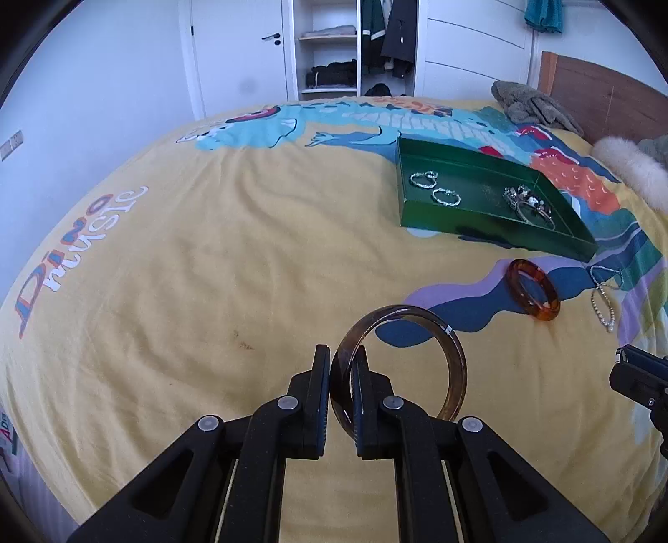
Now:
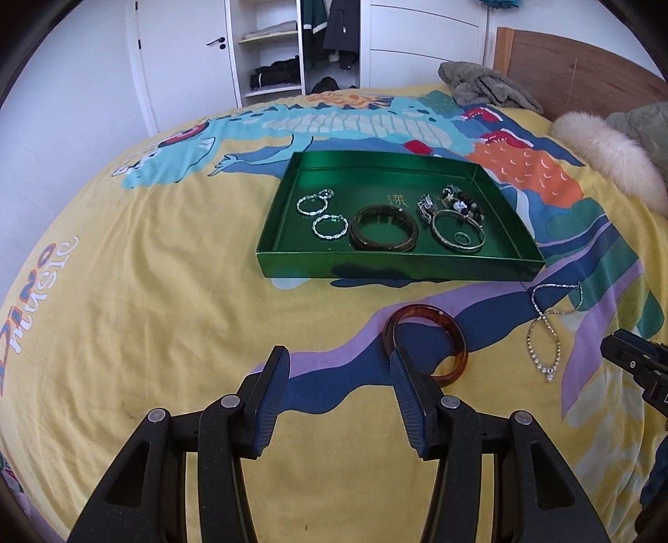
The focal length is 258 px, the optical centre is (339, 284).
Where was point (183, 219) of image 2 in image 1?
[293, 174]
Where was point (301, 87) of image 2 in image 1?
[357, 89]
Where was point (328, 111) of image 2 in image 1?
[401, 112]
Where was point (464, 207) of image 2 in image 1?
[536, 202]
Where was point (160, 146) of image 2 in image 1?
[228, 122]
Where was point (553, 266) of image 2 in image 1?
[601, 255]
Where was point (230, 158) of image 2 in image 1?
[325, 135]
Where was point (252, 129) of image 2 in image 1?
[333, 117]
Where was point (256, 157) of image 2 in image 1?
[350, 138]
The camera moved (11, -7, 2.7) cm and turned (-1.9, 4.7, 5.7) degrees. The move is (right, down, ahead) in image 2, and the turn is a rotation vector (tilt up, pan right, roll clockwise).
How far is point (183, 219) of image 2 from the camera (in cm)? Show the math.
Same point in image 1: (293, 174)
Lens distortion: too large to triangulate
Depth by eye ≈ 30.7 cm
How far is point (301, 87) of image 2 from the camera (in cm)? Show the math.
Same point in image 1: (357, 89)
Lens distortion: too large to triangulate
Depth by eye ≈ 118.2 cm
